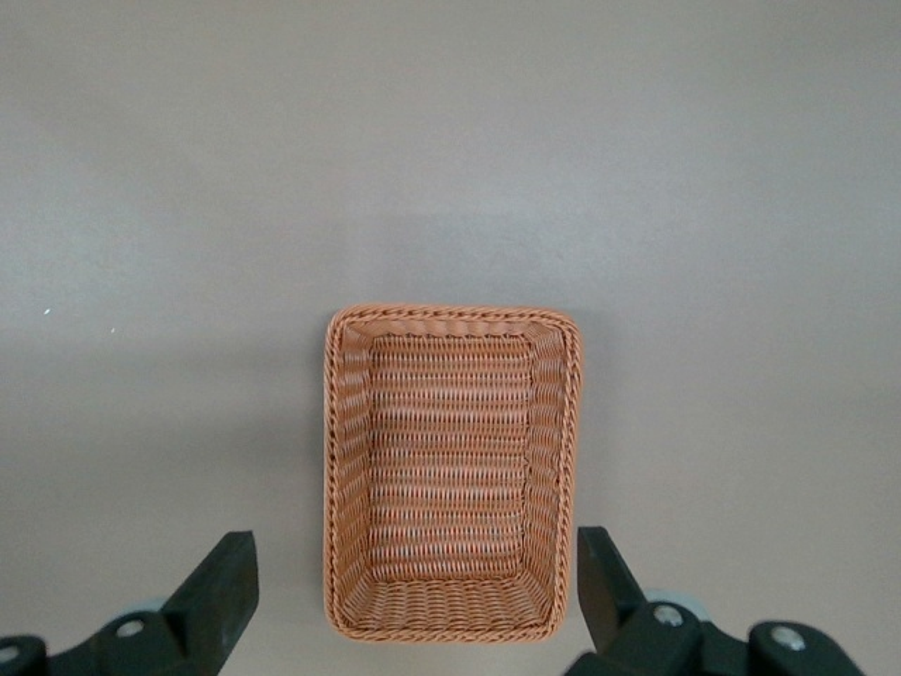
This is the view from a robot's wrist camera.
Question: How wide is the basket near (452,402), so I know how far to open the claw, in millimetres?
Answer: 243 mm

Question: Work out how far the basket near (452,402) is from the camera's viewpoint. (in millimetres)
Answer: 584 mm

